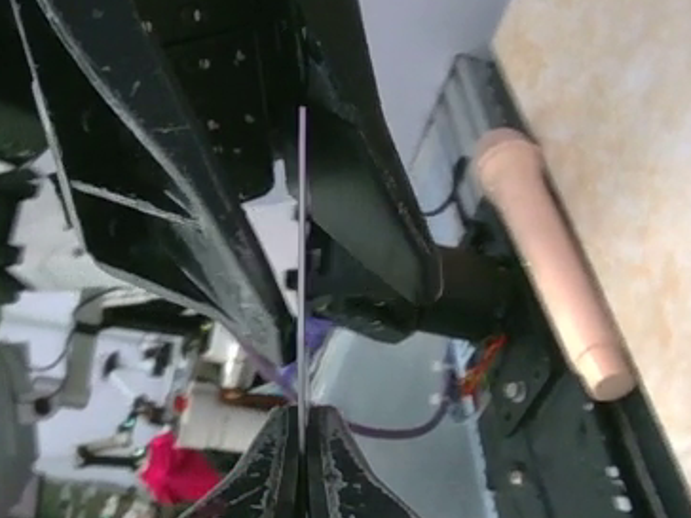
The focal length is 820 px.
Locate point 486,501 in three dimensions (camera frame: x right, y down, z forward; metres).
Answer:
(0.094, 0.162, 0.538)

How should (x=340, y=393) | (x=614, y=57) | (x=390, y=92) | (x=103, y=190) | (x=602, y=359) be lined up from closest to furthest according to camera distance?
(x=103, y=190) < (x=602, y=359) < (x=614, y=57) < (x=390, y=92) < (x=340, y=393)

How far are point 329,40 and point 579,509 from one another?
331 mm

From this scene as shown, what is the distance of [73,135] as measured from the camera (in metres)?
0.212

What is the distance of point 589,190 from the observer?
0.510 metres

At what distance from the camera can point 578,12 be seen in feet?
1.893

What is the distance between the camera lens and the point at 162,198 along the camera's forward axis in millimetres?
203

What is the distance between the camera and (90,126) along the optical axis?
21.2 cm

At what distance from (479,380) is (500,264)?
0.085 meters

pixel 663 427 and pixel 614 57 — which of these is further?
pixel 614 57

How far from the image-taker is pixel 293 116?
0.709ft

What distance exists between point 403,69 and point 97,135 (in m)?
0.629

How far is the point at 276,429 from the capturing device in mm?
126

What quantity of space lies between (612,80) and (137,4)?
37.9 centimetres

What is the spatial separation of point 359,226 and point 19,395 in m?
0.843

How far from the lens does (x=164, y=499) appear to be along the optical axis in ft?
9.378

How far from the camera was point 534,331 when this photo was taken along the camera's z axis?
1.713ft

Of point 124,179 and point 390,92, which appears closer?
point 124,179

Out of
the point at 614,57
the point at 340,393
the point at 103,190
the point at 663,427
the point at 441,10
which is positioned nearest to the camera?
the point at 103,190

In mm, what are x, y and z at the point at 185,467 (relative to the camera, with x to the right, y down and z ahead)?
(-568, 741, 2857)

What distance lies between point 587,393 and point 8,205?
0.387 meters

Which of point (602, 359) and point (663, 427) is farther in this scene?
point (602, 359)

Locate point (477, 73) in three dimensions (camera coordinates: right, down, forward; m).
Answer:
(0.120, -0.169, 0.763)
